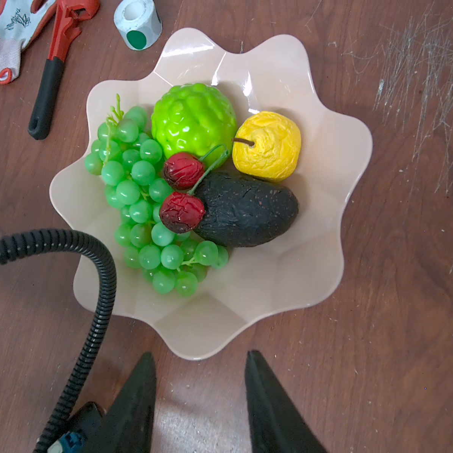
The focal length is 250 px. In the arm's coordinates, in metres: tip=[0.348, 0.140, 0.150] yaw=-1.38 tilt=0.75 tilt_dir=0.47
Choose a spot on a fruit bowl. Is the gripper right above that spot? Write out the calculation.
Fruit bowl: pixel (281, 276)
Going straight down, the gripper lands at: (228, 331)
Gap right in the picture ≈ 0.038 m
Gap up in the picture ≈ 0.034 m
Picture right, in the arm's axes = (cos(yaw), sin(yaw)) = (cos(-1.38), sin(-1.38)) = (0.190, -0.982)
Picture up, in the arm's axes = (-sin(yaw), cos(yaw)) = (0.982, 0.190)
Move = gap right × picture right + gap up × picture up = 0.038 × (0.190, -0.982) + 0.034 × (0.982, 0.190) = (0.041, -0.031) m
Goal = tip + move = (0.348, 0.140) + (0.041, -0.031) = (0.389, 0.109) m
Length of the move = √(0.041² + (-0.031)²) = 0.051 m
Lined up (within 0.02 m)? 0.051 ≥ 0.02, so no
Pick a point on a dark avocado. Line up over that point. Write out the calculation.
Dark avocado: pixel (251, 208)
Going straight down, the gripper lands at: (228, 331)
Gap right in the picture ≈ 0.019 m
Gap up in the picture ≈ 0.079 m
Picture right, in the arm's axes = (cos(yaw), sin(yaw)) = (cos(-1.38), sin(-1.38)) = (0.190, -0.982)
Picture up, in the arm's axes = (-sin(yaw), cos(yaw)) = (0.982, 0.190)
Move = gap right × picture right + gap up × picture up = 0.019 × (0.190, -0.982) + 0.079 × (0.982, 0.190) = (0.081, -0.004) m
Goal = tip + move = (0.348, 0.140) + (0.081, -0.004) = (0.429, 0.136) m
Length of the move = √(0.081² + (-0.004)²) = 0.081 m
Already lined up (within 0.02 m)? 0.081 ≥ 0.02, so no
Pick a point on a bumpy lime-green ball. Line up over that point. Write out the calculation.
Bumpy lime-green ball: pixel (193, 115)
Going straight down, the gripper lands at: (228, 331)
Gap right in the picture ≈ -0.020 m
Gap up in the picture ≈ 0.145 m
Picture right, in the arm's axes = (cos(yaw), sin(yaw)) = (cos(-1.38), sin(-1.38)) = (0.190, -0.982)
Picture up, in the arm's axes = (-sin(yaw), cos(yaw)) = (0.982, 0.190)
Move = gap right × picture right + gap up × picture up = -0.020 × (0.190, -0.982) + 0.145 × (0.982, 0.190) = (0.139, 0.047) m
Goal = tip + move = (0.348, 0.140) + (0.139, 0.047) = (0.487, 0.187) m
Length of the move = √(0.139² + 0.047²) = 0.147 m
Already lined up (within 0.02 m)? 0.147 ≥ 0.02, so no
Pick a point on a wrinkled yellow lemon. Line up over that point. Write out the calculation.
Wrinkled yellow lemon: pixel (266, 161)
Going straight down, the gripper lands at: (228, 331)
Gap right in the picture ≈ 0.032 m
Gap up in the picture ≈ 0.111 m
Picture right, in the arm's axes = (cos(yaw), sin(yaw)) = (cos(-1.38), sin(-1.38)) = (0.190, -0.982)
Picture up, in the arm's axes = (-sin(yaw), cos(yaw)) = (0.982, 0.190)
Move = gap right × picture right + gap up × picture up = 0.032 × (0.190, -0.982) + 0.111 × (0.982, 0.190) = (0.115, -0.010) m
Goal = tip + move = (0.348, 0.140) + (0.115, -0.010) = (0.463, 0.130) m
Length of the move = √(0.115² + (-0.010)²) = 0.115 m
Already lined up (within 0.02 m)? 0.115 ≥ 0.02, so no
